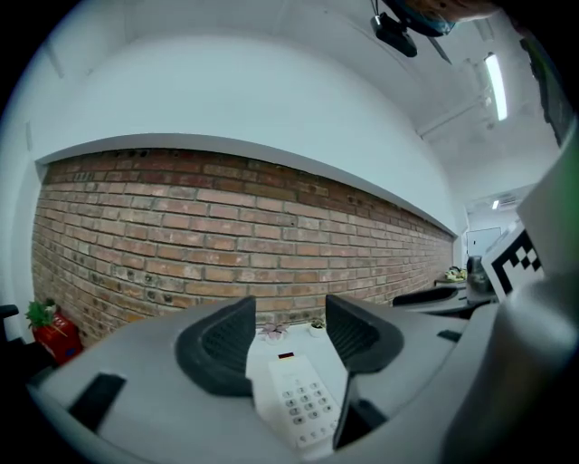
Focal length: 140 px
**What distance is the surface at column 403, row 287 from the camera at in meters? A rough figure will do. Leave out the unit.**
0.81

**How far from the camera would you say the surface at column 232, row 138 is in meters? A rough figure will do. Leave out the unit.**
0.39

**How far does the surface at column 327, row 227 lie from the point of view of this shot in meters? A rough figure will do. Leave out the unit.**
0.64

**What is the direct line distance between the surface at column 327, row 227 and the surface at column 403, row 287 in meters? A rough figure will do. Leave out the unit.**
0.84

**How much distance lies between the surface at column 232, row 138 and the surface at column 346, row 137, point to point in meters? A rough figure will do. Leave out the unit.**
0.54

**As seen in the photo, which lies farther from the camera: the surface at column 214, row 261 or the surface at column 346, row 137?**
surface at column 346, row 137

**Could you work out the distance between the surface at column 360, row 123 and the surface at column 214, row 261 in meters? A rough figure will do. Leave out the unit.**
1.07

